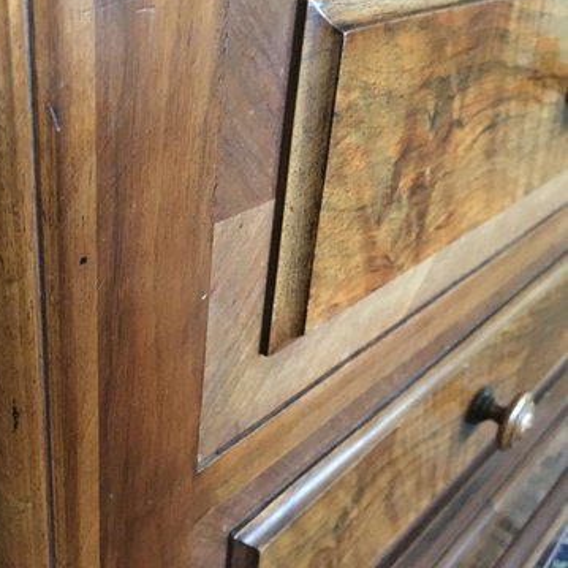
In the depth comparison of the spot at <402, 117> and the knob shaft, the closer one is the spot at <402, 117>.
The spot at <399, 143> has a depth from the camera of 370 mm.
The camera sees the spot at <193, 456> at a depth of 365 mm.
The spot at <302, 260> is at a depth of 361 mm.
